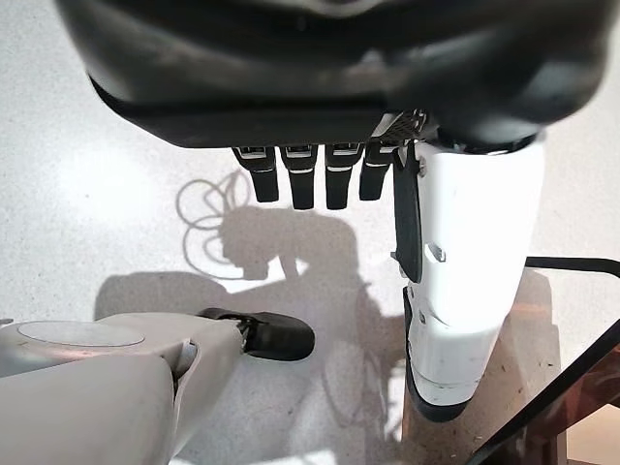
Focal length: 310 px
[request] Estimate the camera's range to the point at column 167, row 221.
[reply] 496 mm
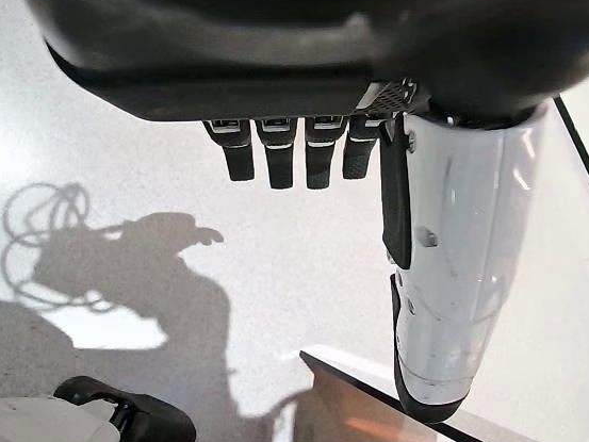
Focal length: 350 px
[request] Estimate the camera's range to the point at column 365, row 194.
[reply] 751 mm
